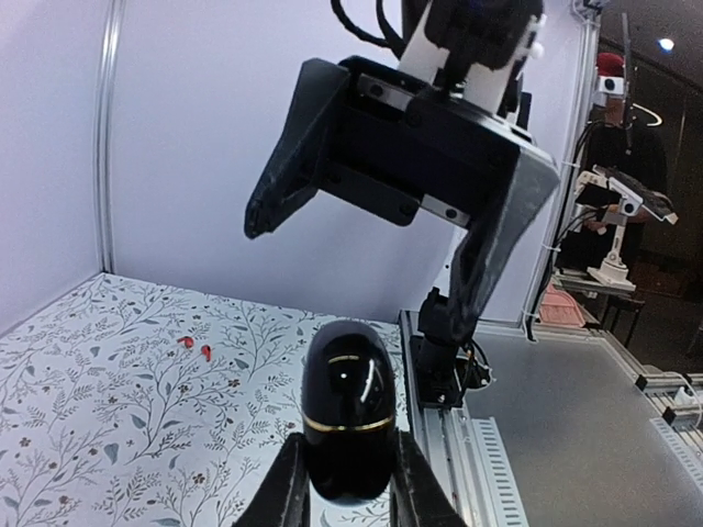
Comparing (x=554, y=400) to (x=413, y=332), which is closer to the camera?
(x=554, y=400)

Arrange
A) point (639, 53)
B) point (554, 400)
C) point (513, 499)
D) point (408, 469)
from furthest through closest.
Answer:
point (639, 53)
point (554, 400)
point (513, 499)
point (408, 469)

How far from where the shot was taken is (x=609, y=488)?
1.167 ft

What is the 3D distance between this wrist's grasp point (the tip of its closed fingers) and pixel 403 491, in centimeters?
3.0

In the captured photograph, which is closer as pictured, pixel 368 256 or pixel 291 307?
pixel 368 256

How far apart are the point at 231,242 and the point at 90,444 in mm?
519

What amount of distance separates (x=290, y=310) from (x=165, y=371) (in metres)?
0.302

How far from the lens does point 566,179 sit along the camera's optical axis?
2.200 ft

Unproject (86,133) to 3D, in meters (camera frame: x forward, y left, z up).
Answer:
(0.668, 0.588, 0.281)

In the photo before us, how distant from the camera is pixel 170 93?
2.256ft

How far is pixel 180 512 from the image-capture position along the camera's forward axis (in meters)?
0.296

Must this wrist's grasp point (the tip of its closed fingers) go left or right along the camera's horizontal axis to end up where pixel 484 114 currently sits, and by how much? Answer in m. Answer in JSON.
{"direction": "right", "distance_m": 0.062}

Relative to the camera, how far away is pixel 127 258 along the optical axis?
2.687 feet

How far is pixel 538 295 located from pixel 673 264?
434.2 centimetres

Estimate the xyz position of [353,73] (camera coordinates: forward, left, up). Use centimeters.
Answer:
(15.9, -0.2, 8.6)

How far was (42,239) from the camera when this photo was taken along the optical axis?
0.583 metres

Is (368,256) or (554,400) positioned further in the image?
(368,256)

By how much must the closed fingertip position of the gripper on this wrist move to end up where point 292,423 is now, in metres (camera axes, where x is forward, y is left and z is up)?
(0.361, 0.073, -0.163)

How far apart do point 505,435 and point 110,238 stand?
93.5 cm

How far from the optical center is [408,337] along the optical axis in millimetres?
709

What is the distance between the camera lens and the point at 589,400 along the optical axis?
546 millimetres

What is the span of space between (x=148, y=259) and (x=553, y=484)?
0.912 meters

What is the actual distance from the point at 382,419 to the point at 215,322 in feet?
2.124

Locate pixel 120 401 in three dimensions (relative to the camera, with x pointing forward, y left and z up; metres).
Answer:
(0.421, 0.311, -0.194)

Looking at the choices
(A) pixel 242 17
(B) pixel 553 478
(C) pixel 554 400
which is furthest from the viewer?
(A) pixel 242 17

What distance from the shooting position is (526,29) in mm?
109

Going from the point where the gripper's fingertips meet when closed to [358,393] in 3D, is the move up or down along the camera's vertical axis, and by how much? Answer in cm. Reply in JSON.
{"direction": "up", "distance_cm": 2.3}
